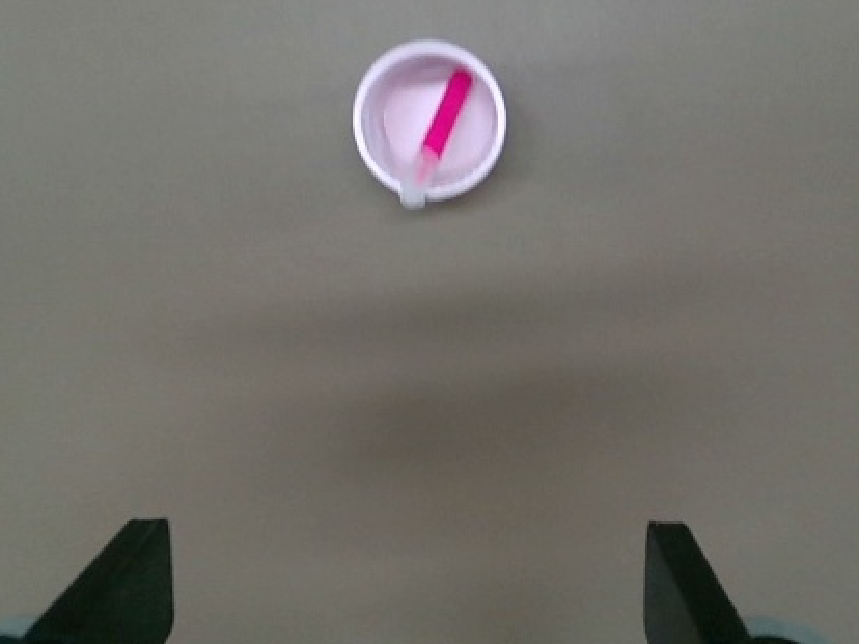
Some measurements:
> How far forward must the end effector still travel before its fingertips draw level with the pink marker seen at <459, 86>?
14.0 inches
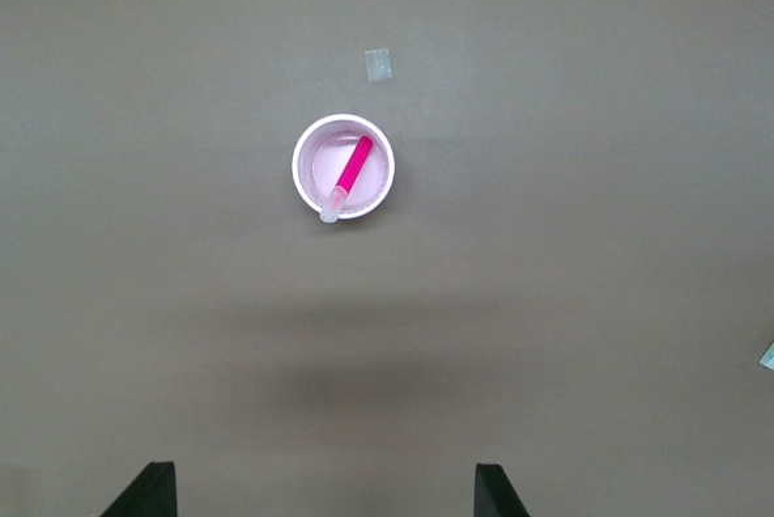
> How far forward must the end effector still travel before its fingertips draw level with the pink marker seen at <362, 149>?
13.0 inches
